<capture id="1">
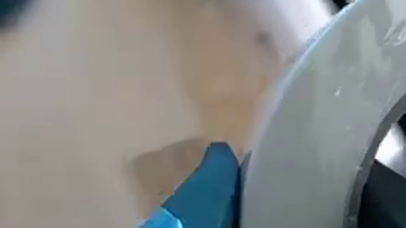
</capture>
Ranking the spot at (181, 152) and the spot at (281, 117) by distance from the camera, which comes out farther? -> The spot at (181, 152) is the farther one.
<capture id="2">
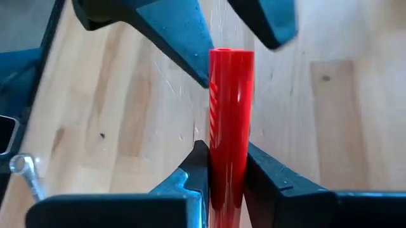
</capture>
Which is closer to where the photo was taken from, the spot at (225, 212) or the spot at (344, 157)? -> That's the spot at (225, 212).
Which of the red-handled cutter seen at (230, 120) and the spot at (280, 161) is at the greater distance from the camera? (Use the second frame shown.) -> Probably the spot at (280, 161).
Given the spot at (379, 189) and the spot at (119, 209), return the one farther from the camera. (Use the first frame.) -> The spot at (119, 209) sits farther back.
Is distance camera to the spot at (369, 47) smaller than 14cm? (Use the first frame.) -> Yes
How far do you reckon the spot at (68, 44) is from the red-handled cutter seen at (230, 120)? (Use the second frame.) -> It comes to 29.1cm.
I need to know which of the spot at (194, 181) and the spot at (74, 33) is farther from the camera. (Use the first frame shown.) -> The spot at (74, 33) lies farther out.
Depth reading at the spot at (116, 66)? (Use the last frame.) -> 23.3cm from the camera.
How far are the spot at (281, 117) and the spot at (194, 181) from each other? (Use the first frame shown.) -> Somewhere around 1.9cm.
